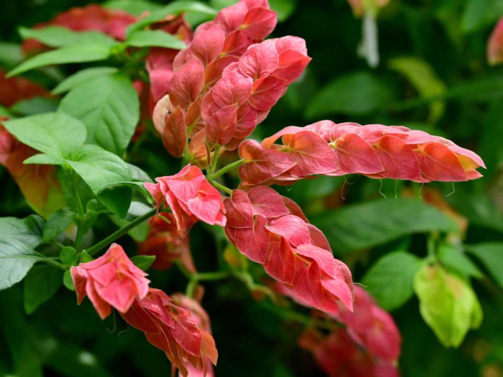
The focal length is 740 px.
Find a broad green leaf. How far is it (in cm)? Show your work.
Location: (379, 222)
Opposite edges: (313, 223), (453, 220)
Size in the image = √((453 - 313)² + (223 - 220)²) = 140 px
True size ≈ 5.3 cm
Depth = focal length · true size / size in the image = 740 · 5.3 / 140 = 28.0 cm
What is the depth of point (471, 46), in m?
0.360
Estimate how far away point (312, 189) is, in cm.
29.3
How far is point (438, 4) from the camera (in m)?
0.331
